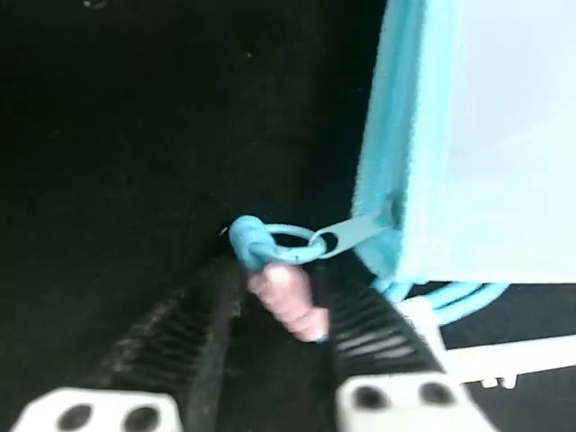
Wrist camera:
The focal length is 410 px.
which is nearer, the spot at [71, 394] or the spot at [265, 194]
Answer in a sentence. The spot at [71, 394] is nearer.
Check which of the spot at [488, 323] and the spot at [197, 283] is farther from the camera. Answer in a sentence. That would be the spot at [488, 323].
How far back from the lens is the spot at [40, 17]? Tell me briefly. About 3.9 inches from the camera.
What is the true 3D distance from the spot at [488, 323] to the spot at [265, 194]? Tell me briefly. Around 4.4 inches.
